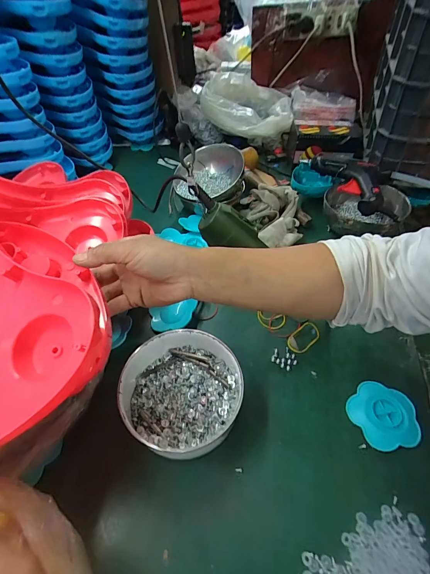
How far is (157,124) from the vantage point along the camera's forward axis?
2.610ft

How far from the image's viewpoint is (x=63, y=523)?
296mm

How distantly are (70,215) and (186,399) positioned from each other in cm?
28.8

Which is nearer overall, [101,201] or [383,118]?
[101,201]

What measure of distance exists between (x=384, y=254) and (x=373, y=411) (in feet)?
0.618

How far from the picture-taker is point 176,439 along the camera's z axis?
1.159ft

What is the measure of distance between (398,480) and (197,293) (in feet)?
0.954

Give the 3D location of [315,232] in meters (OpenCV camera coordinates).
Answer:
(0.200, -0.107, 0.611)

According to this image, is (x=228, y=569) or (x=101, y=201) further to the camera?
(x=101, y=201)

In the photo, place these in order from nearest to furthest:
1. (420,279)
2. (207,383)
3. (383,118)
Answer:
1. (420,279)
2. (207,383)
3. (383,118)

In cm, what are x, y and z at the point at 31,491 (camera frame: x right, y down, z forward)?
(-18.1, 20.2, 30.5)

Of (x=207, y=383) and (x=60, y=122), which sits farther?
(x=60, y=122)

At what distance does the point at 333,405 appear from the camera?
386mm

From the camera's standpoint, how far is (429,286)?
0.279 meters

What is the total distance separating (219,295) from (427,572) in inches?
12.28

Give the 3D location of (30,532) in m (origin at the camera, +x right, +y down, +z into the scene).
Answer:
(-0.167, 0.221, 0.279)

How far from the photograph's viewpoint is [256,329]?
46.9 centimetres

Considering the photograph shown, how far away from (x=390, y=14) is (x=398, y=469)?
3.016 feet

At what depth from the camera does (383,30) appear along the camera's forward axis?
736 mm

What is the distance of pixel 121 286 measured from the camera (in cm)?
35.6

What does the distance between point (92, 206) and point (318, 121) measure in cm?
55.5

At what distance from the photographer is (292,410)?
15.16 inches

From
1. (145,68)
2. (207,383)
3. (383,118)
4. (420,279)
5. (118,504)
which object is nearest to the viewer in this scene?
(420,279)
